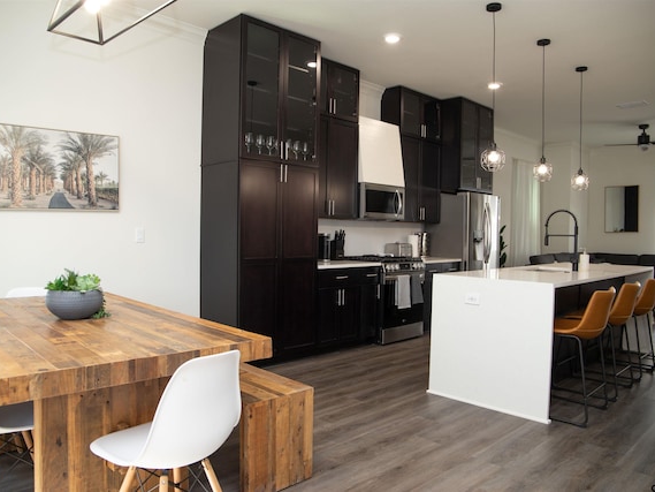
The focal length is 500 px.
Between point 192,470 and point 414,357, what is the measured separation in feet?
9.32

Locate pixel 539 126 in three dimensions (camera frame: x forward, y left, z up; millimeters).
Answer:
(8170, -3450, 1951)

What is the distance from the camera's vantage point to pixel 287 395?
2.34 meters

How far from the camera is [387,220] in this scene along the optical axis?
5.77 meters

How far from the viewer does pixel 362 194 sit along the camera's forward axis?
17.8ft

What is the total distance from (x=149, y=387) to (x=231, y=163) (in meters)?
2.44

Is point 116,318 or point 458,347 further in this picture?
point 458,347

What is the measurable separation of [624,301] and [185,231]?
11.6ft

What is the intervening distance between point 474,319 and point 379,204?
233 cm

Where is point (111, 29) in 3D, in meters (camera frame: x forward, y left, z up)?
(3.92, 1.71, 1.71)

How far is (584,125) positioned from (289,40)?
5.73 metres

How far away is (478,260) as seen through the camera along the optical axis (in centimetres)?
656

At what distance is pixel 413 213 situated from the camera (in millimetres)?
6233

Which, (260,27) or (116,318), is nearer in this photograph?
(116,318)

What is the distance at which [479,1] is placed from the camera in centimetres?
383

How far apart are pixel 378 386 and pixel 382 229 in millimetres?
2704

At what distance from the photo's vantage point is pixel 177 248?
170 inches

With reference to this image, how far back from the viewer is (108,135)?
3.90 m

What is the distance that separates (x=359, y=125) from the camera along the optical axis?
5.46 m

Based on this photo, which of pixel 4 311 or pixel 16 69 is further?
pixel 16 69

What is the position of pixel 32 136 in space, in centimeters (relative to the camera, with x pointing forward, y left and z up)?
(352, 210, 78)

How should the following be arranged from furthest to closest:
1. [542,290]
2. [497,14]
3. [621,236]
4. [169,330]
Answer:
1. [621,236]
2. [497,14]
3. [542,290]
4. [169,330]

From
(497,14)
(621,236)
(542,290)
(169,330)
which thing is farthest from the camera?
(621,236)
